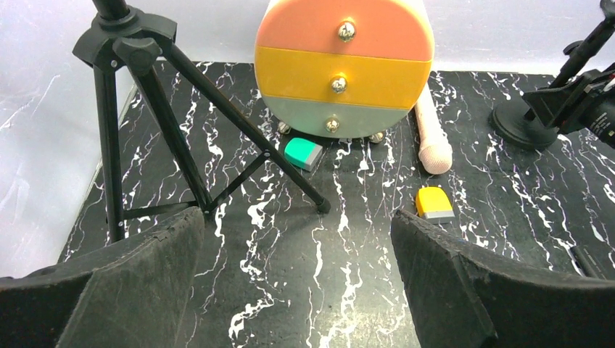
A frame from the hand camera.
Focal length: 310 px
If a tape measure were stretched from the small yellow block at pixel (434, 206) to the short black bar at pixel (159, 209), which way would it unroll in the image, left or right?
left
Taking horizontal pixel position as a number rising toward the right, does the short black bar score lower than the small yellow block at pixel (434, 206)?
yes
